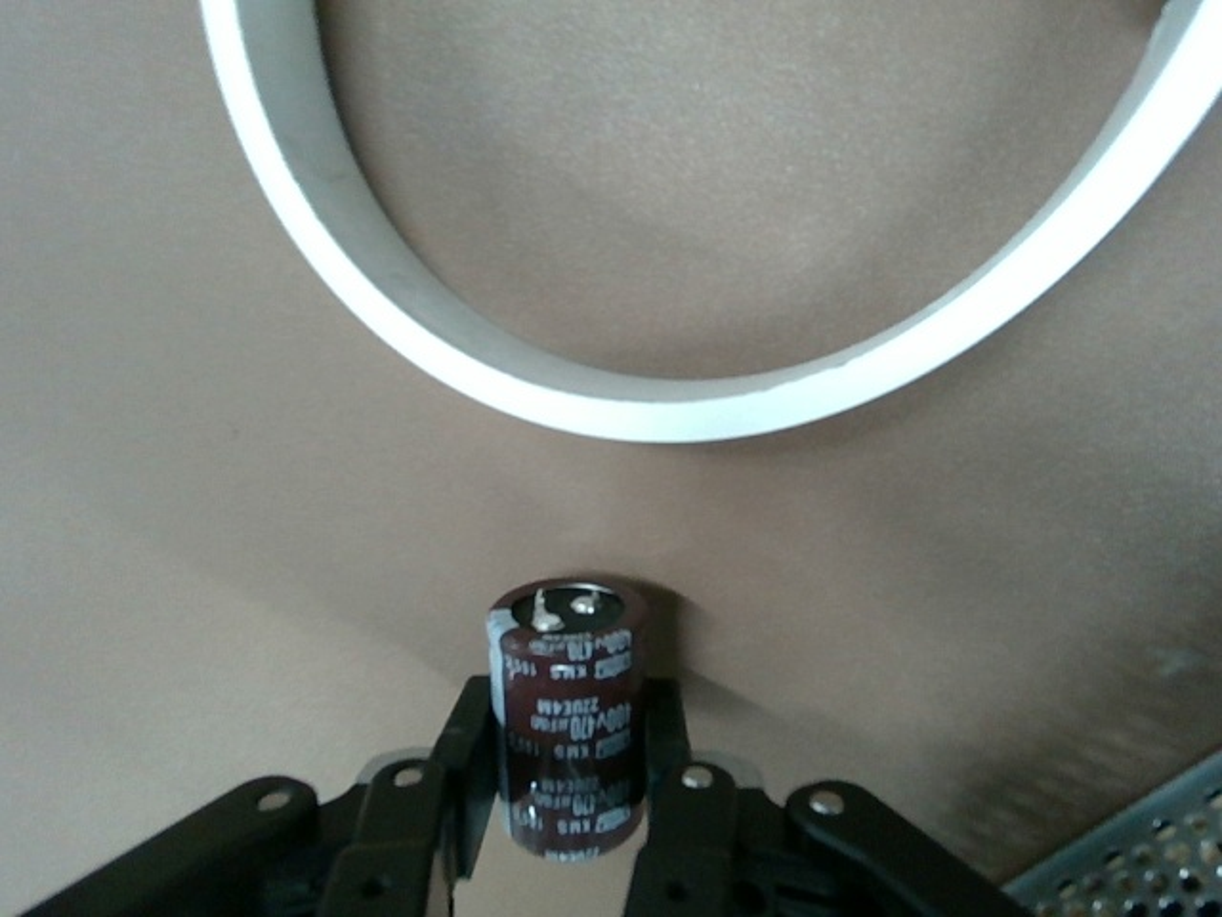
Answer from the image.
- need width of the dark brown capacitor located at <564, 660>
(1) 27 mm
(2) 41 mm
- 1
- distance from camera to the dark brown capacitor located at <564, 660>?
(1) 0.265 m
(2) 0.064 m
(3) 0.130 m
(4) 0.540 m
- 3
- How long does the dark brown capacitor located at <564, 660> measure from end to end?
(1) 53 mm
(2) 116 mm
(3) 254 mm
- 1
